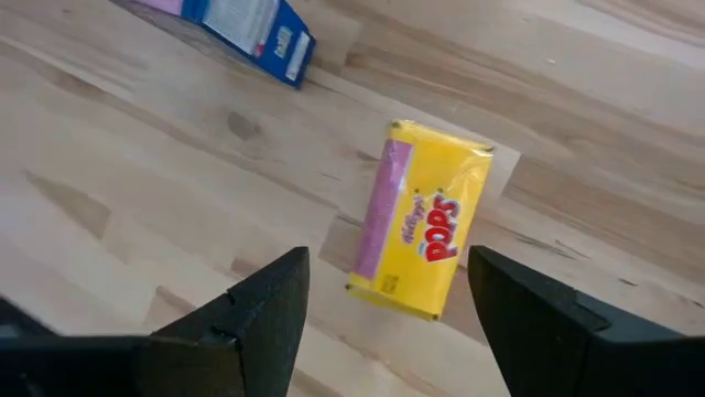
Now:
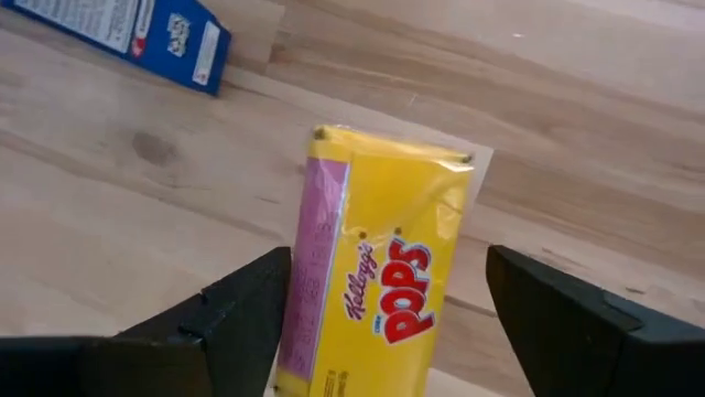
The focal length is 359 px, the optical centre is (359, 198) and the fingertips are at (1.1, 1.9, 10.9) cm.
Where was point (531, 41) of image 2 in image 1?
[561, 66]
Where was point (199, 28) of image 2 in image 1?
[296, 36]
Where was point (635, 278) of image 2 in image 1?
[631, 272]
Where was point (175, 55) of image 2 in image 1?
[279, 57]
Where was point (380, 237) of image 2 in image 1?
[428, 193]
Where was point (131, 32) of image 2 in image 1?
[257, 40]
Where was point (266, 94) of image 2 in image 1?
[337, 91]
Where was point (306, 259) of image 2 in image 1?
[379, 203]
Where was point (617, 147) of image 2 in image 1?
[628, 161]
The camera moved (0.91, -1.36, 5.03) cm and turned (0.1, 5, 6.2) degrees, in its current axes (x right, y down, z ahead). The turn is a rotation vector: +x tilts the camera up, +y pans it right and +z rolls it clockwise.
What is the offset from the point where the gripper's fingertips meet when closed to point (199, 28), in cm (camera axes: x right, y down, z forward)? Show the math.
In image 1: (296, 36)
Lens distortion: small
Without the rotation = (296, 36) rotated by (-0.1, -5, -6.2) degrees = (246, 43)
Parallax in x = 246 - 199 = 47 px
Pixels from centre = 246 - 359 = -113 px
Depth = (focal length * move right - pixels from centre * move ahead) / parallax = (359 * 0.91 - (-113) * 5.03) / 47 = (326.69 - (-568.39)) / 47 = 895.08 / 47 = 19.0 cm
Right of the camera: about -8.6 cm
Down from the camera: about -9.1 cm
From the fingertips = (right, down, depth) - fingertips = (-8.6, -9.1, 19.0) - (1.1, 1.9, 10.9) = (-9.7, -11.0, 8.1) cm
If I closed now, would that point be between the fingertips? no
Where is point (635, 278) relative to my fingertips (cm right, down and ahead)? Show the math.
In image 1: (631, 272)
Lens distortion: small
Without the rotation = (631, 272) rotated by (-0.1, -5, -6.2) degrees = (591, 242)
Parallax in x = 591 - 635 = -44 px
Pixels from centre = 591 - 359 = 232 px
Depth = (focal length * move right - pixels from centre * move ahead) / parallax = (359 * 0.91 - 232 * 5.03) / (-44) = (326.69 - 1166.96) / (-44) = -840.27 / (-44) = 19.1 cm
Right of the camera = (x - centre x) * depth / focal length = (635 - 359) * 19.1 / 359 = 14.7 cm
Down from the camera = (y - centre y) * depth / focal length = (278 - 198) * 19.1 / 359 = 4.3 cm
From the fingertips = (right, down, depth) - fingertips = (14.7, 4.3, 19.1) - (1.1, 1.9, 10.9) = (13.6, 2.4, 8.2) cm
If I closed now, would that point be between the fingertips? no
